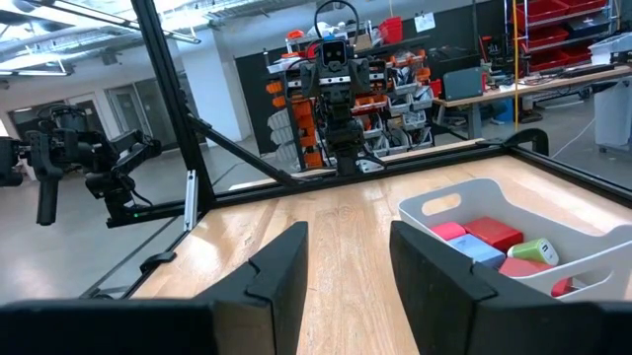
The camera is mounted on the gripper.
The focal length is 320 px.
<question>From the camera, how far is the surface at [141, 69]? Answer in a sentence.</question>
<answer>The surface at [141, 69] sits about 15.7 ft away.</answer>
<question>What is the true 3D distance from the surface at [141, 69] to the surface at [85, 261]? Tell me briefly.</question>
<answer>10.4 ft</answer>
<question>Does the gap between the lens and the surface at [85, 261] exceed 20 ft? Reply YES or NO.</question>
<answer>NO</answer>
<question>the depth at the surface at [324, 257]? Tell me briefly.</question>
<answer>Roughly 1.6 ft.</answer>
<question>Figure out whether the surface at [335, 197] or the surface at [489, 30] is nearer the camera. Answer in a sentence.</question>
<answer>The surface at [335, 197] is closest.</answer>
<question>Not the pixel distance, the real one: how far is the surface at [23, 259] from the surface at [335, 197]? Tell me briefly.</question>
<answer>13.0 ft or so.</answer>
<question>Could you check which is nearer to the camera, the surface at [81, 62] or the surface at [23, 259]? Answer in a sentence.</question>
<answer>The surface at [23, 259] sits closer.</answer>
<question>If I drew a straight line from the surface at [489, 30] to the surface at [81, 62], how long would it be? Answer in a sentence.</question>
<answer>I get 19.5 ft.</answer>
